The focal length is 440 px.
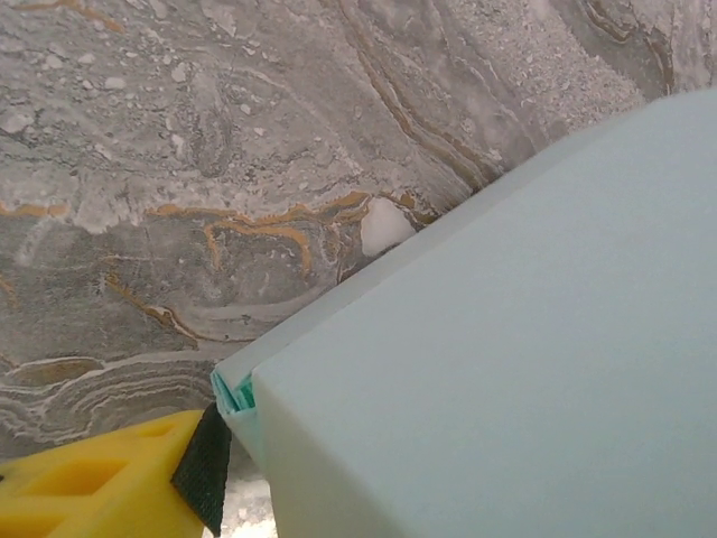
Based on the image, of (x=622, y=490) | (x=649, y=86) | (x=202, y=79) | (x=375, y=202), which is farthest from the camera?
(x=649, y=86)

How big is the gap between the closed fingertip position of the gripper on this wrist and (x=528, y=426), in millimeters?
38

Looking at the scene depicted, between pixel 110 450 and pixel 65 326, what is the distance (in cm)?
4.0

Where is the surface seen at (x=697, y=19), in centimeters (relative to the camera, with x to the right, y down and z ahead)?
(19.1, -14.3, 24.9)

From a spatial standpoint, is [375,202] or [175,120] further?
[375,202]

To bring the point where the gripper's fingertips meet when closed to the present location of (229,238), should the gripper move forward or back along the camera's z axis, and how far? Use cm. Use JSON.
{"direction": "forward", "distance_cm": 2.4}

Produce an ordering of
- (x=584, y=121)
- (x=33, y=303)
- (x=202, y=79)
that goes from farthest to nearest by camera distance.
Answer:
1. (x=584, y=121)
2. (x=202, y=79)
3. (x=33, y=303)

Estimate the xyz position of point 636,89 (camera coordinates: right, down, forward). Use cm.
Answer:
(13.5, -8.9, 21.5)

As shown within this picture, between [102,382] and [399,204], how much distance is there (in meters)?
0.096

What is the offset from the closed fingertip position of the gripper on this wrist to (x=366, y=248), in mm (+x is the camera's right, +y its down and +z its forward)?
(0, -42, 43)

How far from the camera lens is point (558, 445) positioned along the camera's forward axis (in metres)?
0.062

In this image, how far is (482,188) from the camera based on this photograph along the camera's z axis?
0.528 feet

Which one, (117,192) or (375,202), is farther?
(375,202)

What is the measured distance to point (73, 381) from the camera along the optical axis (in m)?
0.098

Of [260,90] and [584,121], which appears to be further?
[584,121]

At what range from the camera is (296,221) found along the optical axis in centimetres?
12.6

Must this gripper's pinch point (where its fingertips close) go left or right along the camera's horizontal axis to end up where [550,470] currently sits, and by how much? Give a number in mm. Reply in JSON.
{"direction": "right", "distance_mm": 24}

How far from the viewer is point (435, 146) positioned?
152 mm

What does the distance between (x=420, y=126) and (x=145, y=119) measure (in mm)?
85

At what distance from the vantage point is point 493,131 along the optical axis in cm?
16.6

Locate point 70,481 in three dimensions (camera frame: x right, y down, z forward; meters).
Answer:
(-0.047, 0.034, 0.069)

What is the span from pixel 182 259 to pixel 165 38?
57mm

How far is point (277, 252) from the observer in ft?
0.402

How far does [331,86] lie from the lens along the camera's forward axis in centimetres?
13.4

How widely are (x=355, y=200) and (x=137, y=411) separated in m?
0.082

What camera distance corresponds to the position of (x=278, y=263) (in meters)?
0.122

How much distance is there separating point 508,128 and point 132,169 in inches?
5.22
